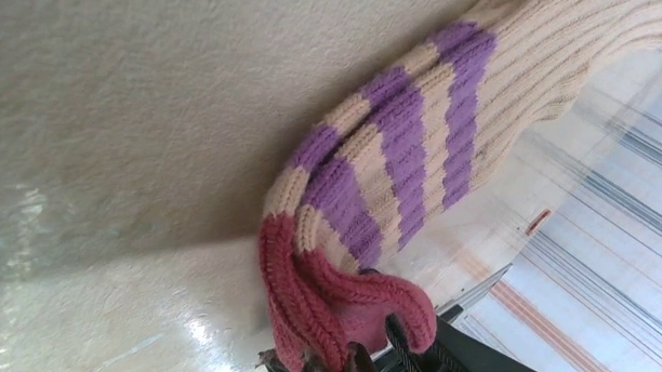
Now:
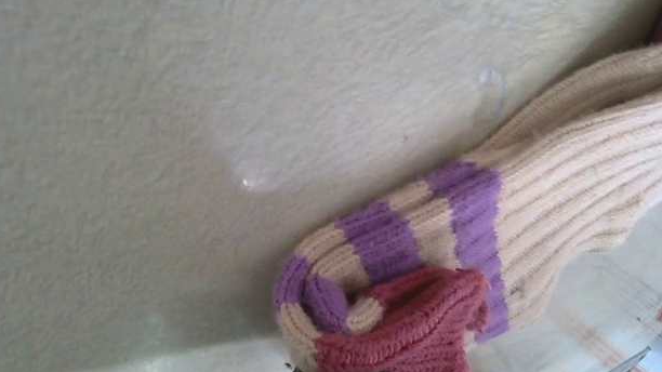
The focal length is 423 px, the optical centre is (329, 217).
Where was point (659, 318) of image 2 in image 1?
[527, 232]
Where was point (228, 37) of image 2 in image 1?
out of view
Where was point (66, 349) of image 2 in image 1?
[126, 89]
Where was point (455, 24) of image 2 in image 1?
out of view
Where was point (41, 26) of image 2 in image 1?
out of view
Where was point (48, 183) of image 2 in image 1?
out of view
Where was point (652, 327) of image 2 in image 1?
[521, 240]
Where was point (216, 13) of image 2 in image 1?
out of view
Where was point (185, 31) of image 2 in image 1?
out of view
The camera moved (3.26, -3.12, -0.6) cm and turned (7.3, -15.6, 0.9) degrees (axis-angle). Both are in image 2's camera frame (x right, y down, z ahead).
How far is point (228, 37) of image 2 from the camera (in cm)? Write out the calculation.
In image 1: out of view, so can't triangulate
Depth by eye ≈ 5.4 cm
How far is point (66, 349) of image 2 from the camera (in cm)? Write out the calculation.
In image 1: (126, 89)
Lens distortion: small
Without the rotation = (126, 89) rotated by (-7.3, 15.6, -0.9) degrees = (256, 156)
Disparity in y = 156 - 349 = -193 px
Pixels from centre = 156 - 217 = -61 px
Depth = (focal length × move down - pixels from centre × move ahead) / disparity = (423 × (-3.12) - (-61) × (-0.6)) / (-193) = (-1319.76 - 36.6) / (-193) = -1356.36 / (-193) = 7.0 cm
